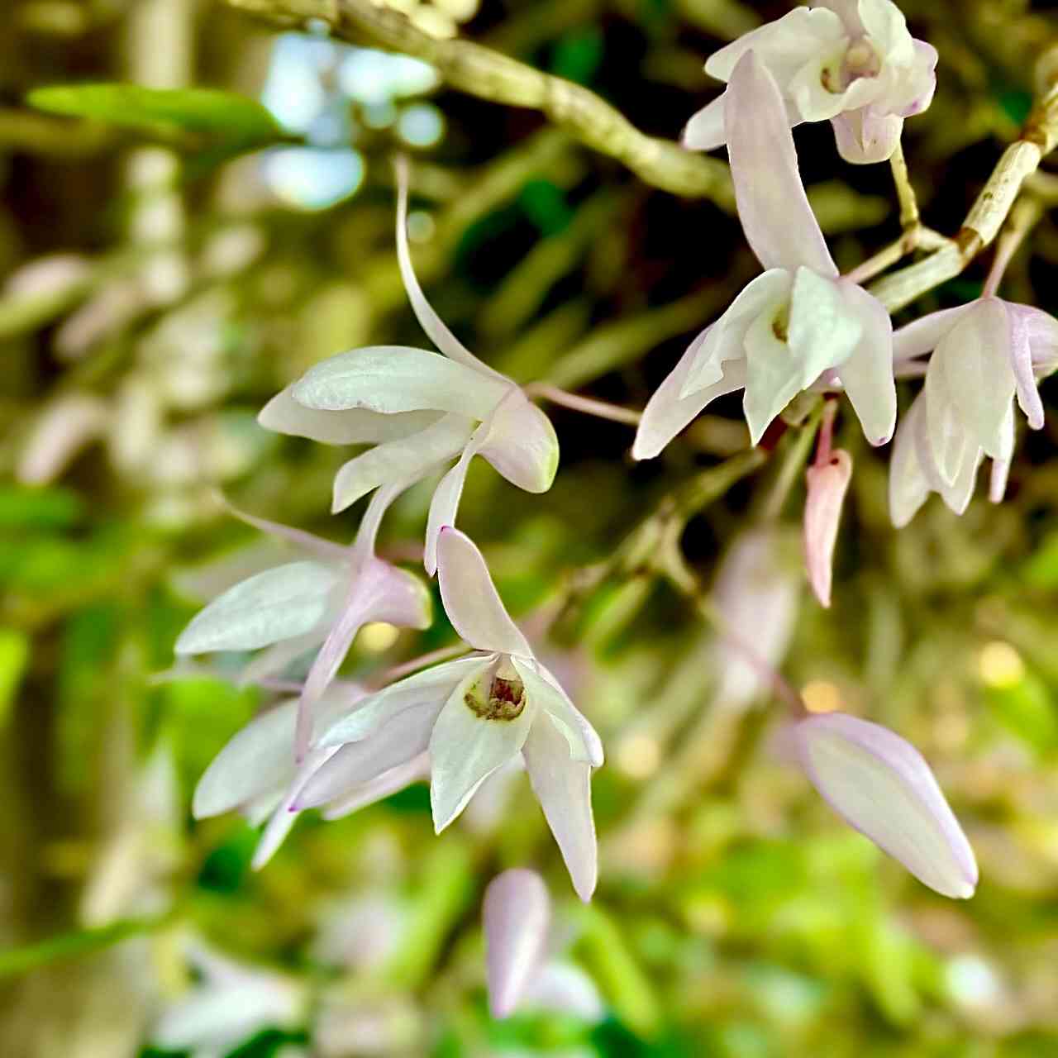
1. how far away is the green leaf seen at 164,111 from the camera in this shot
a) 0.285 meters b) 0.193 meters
b
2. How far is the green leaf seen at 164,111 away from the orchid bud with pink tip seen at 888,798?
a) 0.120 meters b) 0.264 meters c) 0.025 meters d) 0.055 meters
a
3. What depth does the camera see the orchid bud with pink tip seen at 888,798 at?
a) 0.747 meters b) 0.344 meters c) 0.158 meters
c
